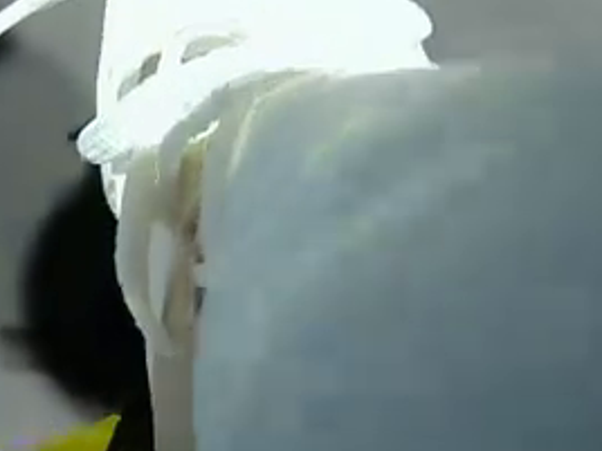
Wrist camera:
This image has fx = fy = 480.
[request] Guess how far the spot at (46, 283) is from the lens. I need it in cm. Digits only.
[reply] 14.8
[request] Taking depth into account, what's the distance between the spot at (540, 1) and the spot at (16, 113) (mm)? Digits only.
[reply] 245
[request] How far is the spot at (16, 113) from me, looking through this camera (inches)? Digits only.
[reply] 5.9
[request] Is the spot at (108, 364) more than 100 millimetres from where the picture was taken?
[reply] yes
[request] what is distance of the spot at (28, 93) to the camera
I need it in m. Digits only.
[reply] 0.151
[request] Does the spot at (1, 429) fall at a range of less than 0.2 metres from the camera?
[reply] yes
